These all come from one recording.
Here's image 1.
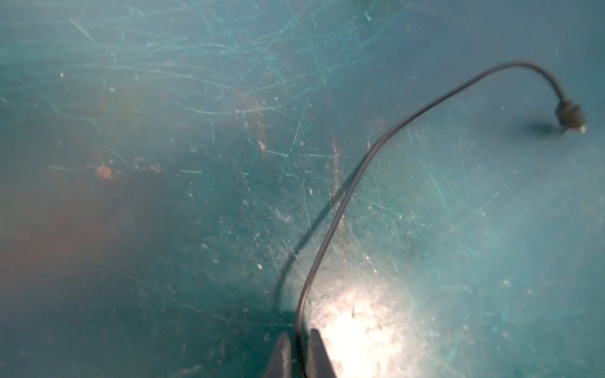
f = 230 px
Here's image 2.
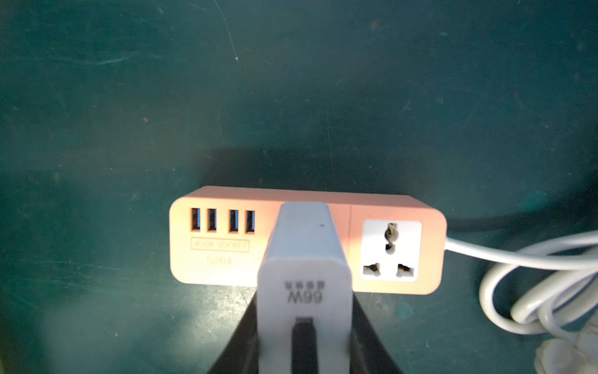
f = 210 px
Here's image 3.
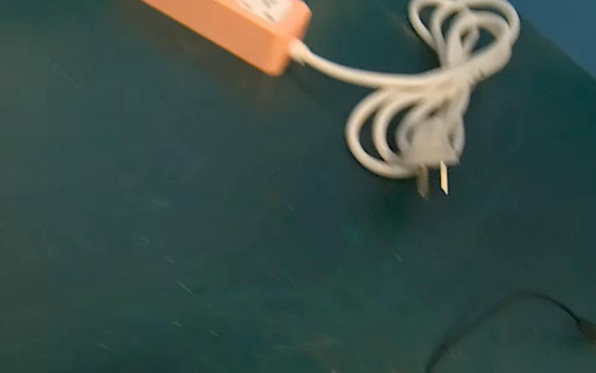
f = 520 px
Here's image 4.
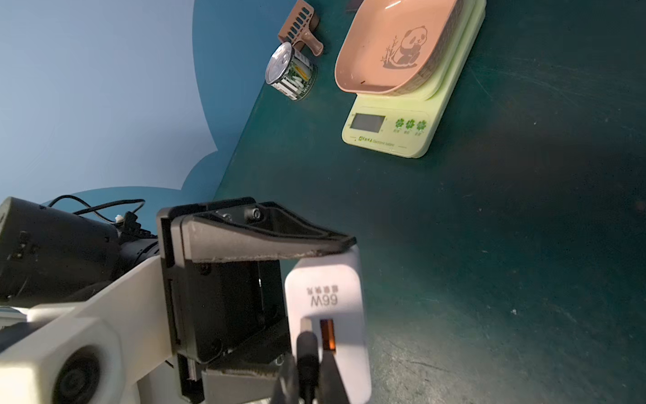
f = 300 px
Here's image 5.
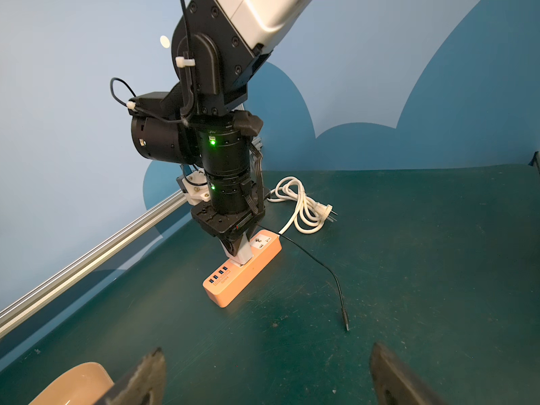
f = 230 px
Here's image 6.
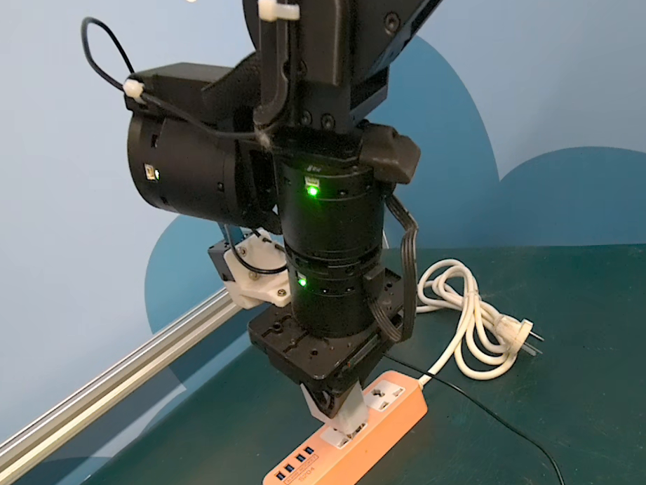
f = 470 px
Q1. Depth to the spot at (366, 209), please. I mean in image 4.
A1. 38.8 cm

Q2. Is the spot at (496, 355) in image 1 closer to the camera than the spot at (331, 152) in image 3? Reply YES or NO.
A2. YES

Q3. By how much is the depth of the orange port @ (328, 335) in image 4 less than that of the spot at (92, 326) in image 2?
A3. 4.4 cm

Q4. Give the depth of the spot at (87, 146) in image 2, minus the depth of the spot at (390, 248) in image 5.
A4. -21.0 cm

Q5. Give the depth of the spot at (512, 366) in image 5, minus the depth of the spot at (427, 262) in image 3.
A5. -13.0 cm

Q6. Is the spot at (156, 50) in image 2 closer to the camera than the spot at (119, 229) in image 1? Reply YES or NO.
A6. NO

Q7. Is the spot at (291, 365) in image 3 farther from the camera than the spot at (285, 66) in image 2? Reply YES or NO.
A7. YES

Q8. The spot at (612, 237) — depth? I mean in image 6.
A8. 56.2 cm

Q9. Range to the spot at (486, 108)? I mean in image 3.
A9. 45.0 cm

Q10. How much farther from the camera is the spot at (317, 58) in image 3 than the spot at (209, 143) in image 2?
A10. 25.1 cm

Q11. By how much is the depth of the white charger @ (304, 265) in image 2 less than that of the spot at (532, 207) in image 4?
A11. 20.2 cm

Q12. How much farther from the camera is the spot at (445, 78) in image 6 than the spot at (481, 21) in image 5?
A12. 25.4 cm

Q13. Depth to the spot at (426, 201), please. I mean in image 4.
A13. 33.3 cm

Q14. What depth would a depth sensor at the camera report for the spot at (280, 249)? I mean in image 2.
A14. 6.8 cm

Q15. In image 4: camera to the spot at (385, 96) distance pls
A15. 34.9 cm

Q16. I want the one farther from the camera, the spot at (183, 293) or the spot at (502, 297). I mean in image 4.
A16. the spot at (502, 297)

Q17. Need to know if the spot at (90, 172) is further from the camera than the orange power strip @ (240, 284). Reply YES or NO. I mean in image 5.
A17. YES

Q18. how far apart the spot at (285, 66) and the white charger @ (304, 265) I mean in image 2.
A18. 12.3 cm

